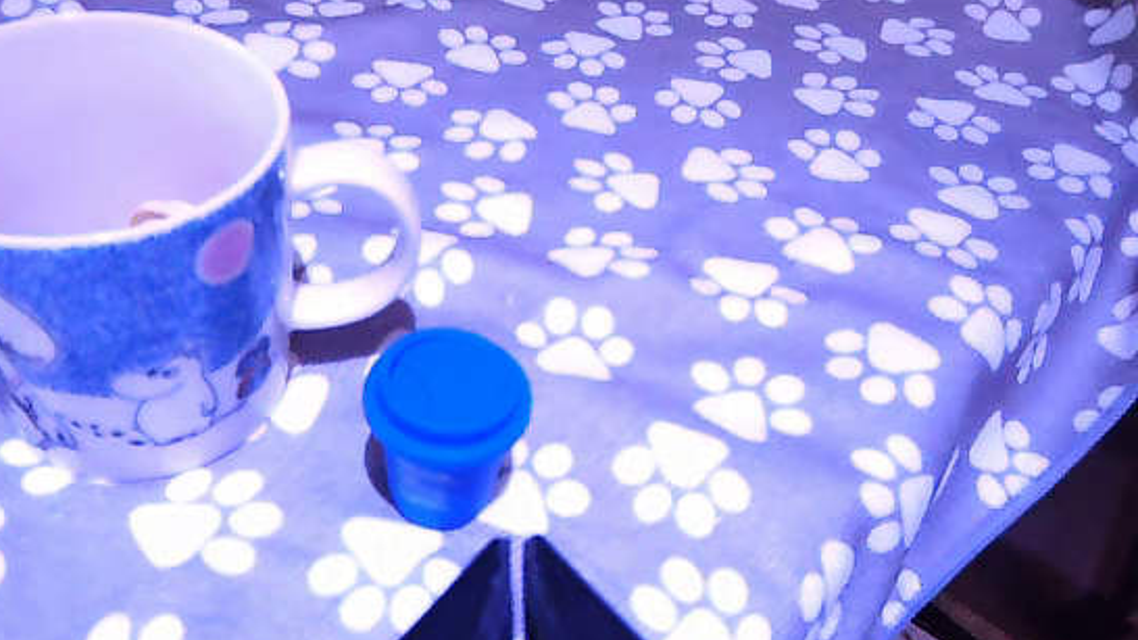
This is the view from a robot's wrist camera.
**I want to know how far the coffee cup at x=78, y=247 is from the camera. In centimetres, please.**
The depth is 17 cm.

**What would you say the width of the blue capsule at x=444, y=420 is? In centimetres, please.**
Best guess: 3 cm.

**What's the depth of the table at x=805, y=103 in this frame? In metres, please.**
Depth: 0.37 m.

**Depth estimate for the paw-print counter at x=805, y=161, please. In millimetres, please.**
About 341 mm.

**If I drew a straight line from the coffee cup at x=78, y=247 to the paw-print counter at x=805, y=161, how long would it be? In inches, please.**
Best guess: 10 in.

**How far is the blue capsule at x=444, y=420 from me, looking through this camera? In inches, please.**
Around 8 in.

